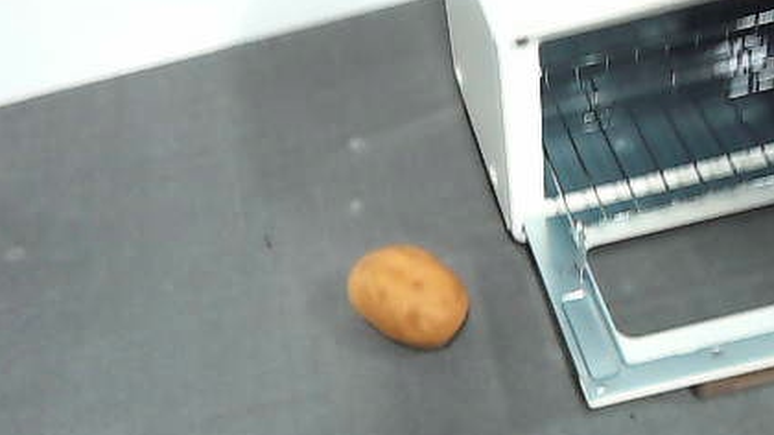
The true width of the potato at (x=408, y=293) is 8.7 centimeters.
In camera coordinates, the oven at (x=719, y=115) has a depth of 64.9 centimeters.
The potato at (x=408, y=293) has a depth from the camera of 56.1 centimeters.
